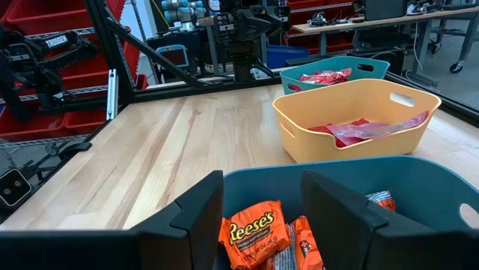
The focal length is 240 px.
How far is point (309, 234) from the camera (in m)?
0.206
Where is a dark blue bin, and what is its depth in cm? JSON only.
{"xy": [280, 53], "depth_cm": 288.8}
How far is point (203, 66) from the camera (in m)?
2.950
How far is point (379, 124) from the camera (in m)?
0.387
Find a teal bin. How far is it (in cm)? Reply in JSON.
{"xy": [370, 68], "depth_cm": 55.0}
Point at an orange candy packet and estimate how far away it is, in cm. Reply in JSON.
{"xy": [253, 232], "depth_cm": 21.0}
